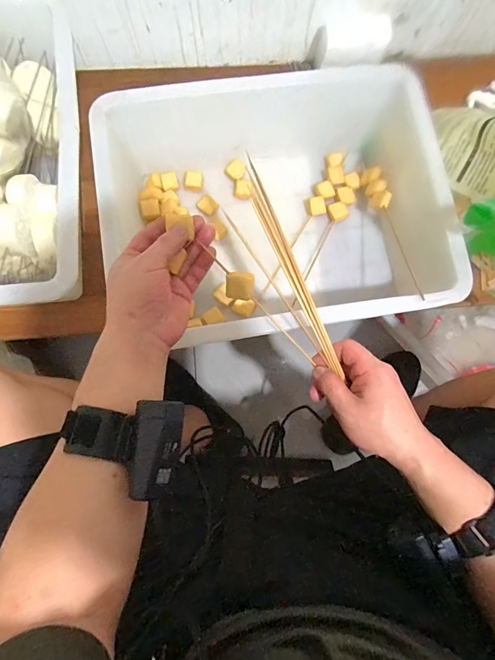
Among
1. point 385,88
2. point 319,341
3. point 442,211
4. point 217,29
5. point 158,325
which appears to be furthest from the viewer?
point 217,29

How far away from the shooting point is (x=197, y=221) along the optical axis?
36.6 centimetres

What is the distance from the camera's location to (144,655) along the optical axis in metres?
0.328

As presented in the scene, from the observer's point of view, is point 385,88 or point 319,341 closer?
point 319,341

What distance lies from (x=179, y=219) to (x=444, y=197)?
1.042ft

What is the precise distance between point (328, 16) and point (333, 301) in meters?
0.416

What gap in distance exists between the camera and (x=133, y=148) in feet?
1.681

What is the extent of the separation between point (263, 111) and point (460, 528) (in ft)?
1.721

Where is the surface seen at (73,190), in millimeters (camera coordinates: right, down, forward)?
(-205, -165, 435)

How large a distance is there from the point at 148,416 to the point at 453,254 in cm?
38.3

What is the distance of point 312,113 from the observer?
1.676 feet

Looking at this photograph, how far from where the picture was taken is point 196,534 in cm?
39.9

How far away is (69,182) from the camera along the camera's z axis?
43.1 cm

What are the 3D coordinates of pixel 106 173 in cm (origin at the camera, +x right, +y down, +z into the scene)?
(-16.3, -18.1, 42.7)

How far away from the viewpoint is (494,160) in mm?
415

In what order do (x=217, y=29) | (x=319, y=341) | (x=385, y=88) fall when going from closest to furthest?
(x=319, y=341)
(x=385, y=88)
(x=217, y=29)

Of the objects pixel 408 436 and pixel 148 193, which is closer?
pixel 408 436

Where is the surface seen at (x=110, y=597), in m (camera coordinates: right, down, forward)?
(-0.094, 0.185, 0.256)

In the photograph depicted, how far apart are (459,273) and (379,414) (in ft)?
0.698

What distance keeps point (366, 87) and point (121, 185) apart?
1.151 feet

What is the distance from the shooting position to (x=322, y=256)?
54.9 centimetres

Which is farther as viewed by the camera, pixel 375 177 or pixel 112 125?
pixel 375 177

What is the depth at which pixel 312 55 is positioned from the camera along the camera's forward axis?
595 mm
